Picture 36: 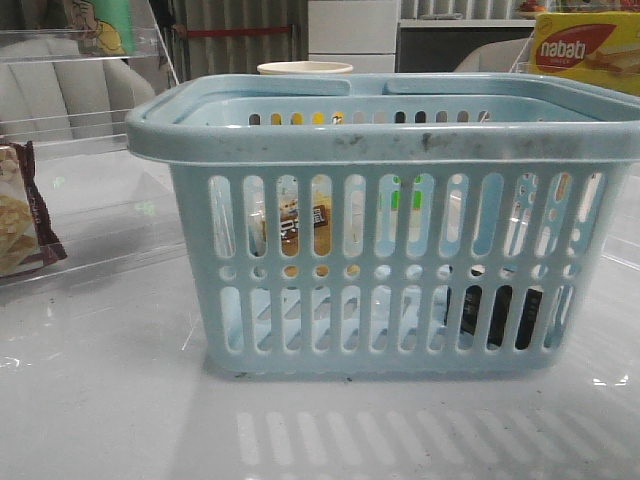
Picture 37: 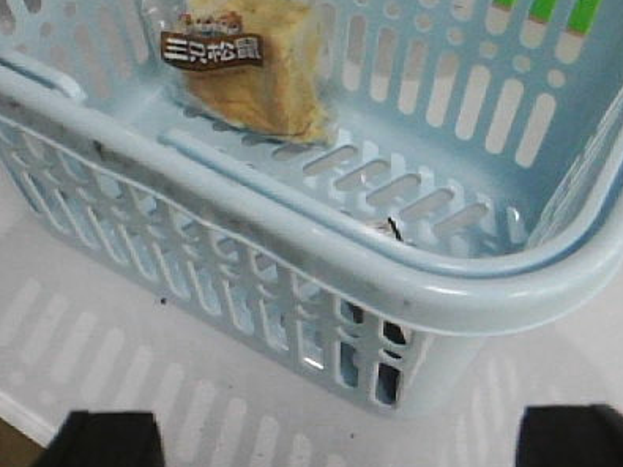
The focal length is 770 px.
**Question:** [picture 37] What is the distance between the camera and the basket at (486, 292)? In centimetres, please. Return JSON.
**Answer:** {"answer_cm": 21.5}

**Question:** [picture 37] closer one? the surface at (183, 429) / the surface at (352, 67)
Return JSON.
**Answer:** {"answer": "surface at (183, 429)"}

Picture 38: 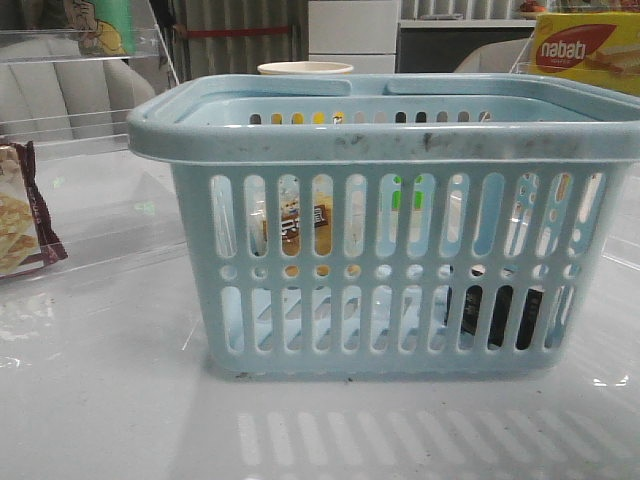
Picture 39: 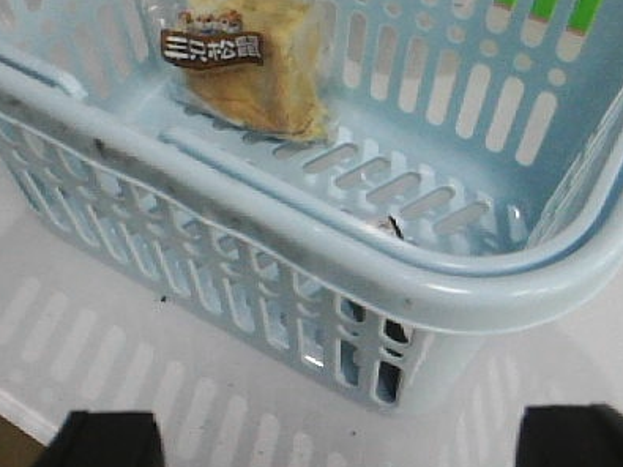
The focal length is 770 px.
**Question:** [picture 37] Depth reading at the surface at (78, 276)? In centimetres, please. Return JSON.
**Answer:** {"answer_cm": 43.0}

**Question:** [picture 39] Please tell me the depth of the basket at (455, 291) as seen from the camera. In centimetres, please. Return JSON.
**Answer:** {"answer_cm": 21.5}

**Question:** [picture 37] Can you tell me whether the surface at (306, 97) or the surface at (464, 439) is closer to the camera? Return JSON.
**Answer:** {"answer": "surface at (464, 439)"}

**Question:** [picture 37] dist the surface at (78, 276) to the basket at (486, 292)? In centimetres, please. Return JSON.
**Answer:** {"answer_cm": 27.9}

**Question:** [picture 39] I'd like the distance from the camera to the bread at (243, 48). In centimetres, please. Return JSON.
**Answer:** {"answer_cm": 42.7}

